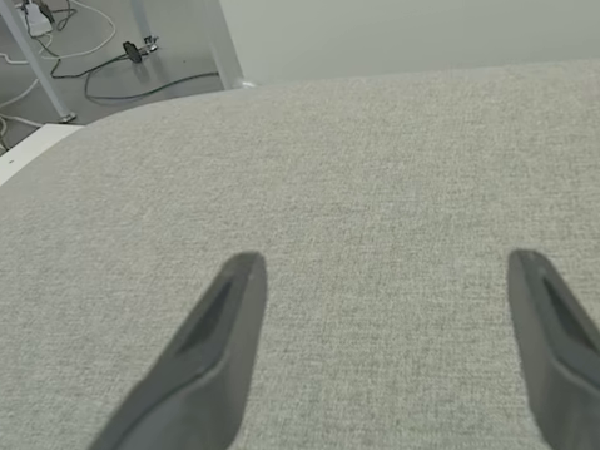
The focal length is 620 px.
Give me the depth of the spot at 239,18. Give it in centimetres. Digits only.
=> 64.9
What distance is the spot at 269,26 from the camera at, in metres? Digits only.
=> 0.644
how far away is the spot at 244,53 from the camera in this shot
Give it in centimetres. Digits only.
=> 67.4
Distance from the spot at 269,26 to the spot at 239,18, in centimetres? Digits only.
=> 3.3
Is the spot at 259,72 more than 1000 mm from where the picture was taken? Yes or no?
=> no
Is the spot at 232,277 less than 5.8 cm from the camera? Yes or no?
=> no
